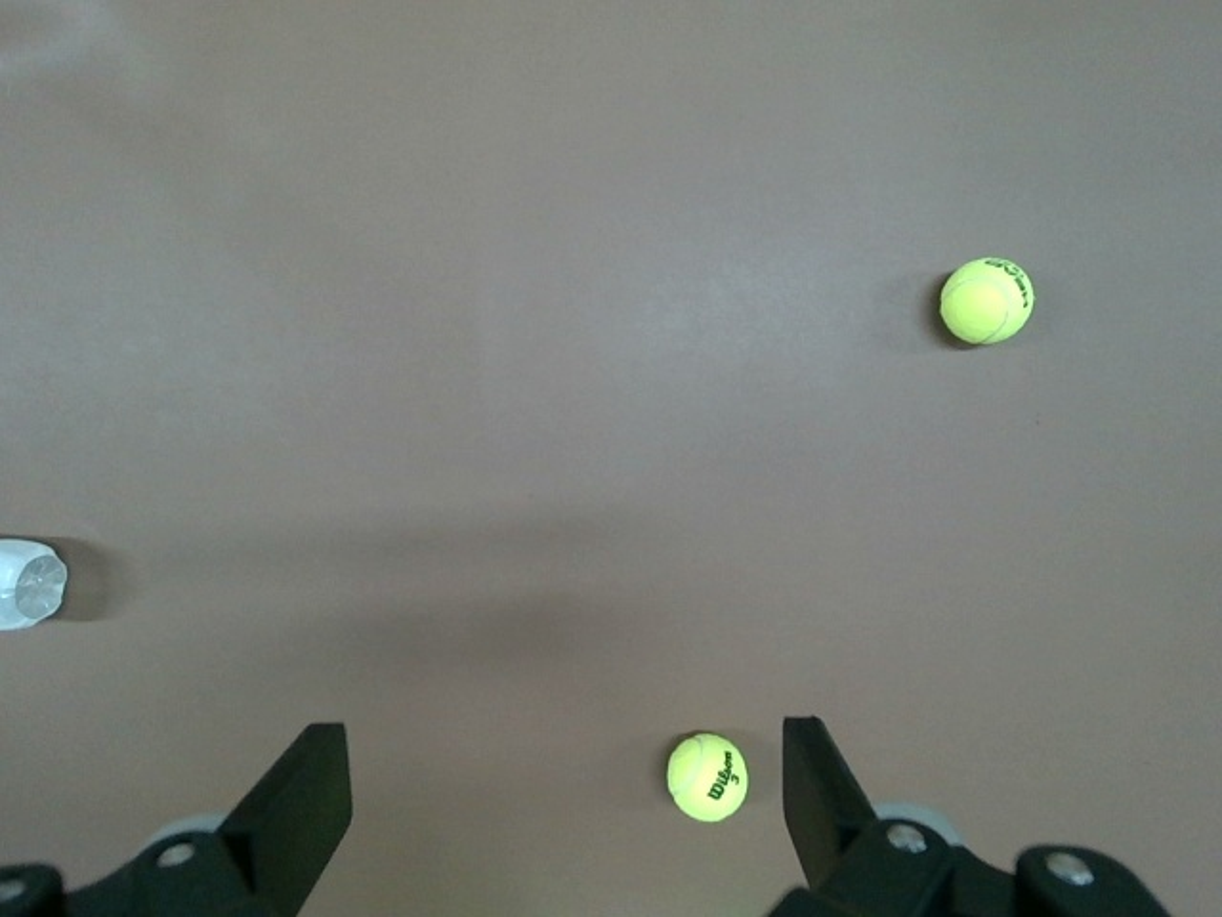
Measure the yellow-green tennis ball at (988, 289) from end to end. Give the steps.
True size: about 6.4 cm
Opposite edges: (988, 258), (988, 342)
Size in pixels = 342 - 258 = 84 px
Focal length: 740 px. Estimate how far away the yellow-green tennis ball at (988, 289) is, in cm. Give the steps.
Depth = focal length * true size / size in pixels = 740 * 6.4 / 84 = 56.4 cm
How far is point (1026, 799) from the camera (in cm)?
65.3
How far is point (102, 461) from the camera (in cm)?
65.2
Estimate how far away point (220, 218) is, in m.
0.63
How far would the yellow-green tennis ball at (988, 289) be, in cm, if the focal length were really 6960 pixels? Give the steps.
Depth = focal length * true size / size in pixels = 6960 * 6.4 / 84 = 530.3 cm
